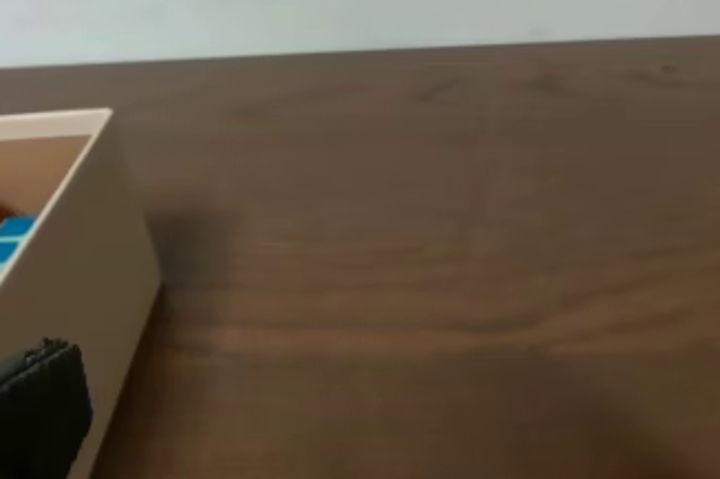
How far are the tips of the gripper jaws from the box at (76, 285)? No need to be exact.
Answer:
0.22 m
